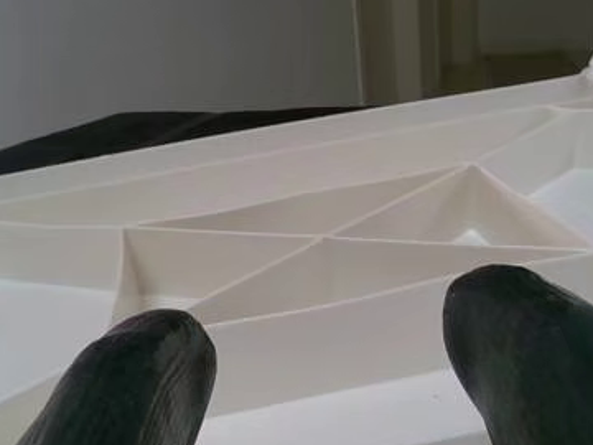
(1) i need the depth for the spot at 130,424
Use centimetres. Digits only.
Solution: 6.5
(2) Determine whether the spot at 140,231 or the spot at 570,401 is closer to the camera.
Solution: spot at 570,401
(3) In terms of distance to the camera, which is greater: the spot at 127,238 or the spot at 583,168?
Solution: spot at 583,168
(4) Depth reading at the spot at 130,282, in centimetres? Digits only.
Solution: 24.2
